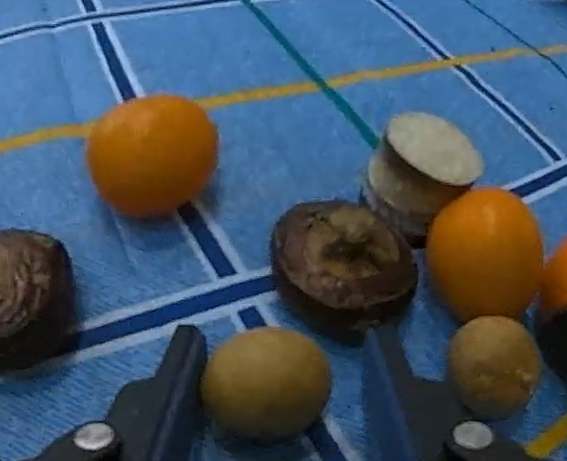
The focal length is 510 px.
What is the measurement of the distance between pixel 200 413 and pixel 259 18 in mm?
188

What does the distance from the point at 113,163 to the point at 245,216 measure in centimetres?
4.4

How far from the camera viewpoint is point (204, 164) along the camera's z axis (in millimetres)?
147

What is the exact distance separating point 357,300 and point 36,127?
0.128 m

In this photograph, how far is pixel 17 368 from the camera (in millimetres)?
110

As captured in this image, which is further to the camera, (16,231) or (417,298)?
(417,298)

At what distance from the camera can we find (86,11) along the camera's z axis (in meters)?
0.217

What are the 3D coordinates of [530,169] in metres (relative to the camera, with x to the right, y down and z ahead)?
(0.102, -0.025, 0.191)

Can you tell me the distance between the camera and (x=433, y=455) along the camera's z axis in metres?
0.074

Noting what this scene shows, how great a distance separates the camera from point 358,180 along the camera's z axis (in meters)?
0.174

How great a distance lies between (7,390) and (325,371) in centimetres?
8.0

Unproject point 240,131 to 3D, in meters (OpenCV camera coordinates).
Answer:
(-0.015, -0.035, 0.179)

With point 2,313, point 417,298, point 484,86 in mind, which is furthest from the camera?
point 484,86

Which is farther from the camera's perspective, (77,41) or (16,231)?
(77,41)

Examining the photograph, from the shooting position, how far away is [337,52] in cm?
22.2

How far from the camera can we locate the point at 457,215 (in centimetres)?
13.3

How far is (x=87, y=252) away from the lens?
0.458ft

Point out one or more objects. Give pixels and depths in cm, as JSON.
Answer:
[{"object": "small tan round fruit", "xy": [266, 382], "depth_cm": 10.4}, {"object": "cut stub", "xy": [421, 176], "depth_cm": 14.3}]
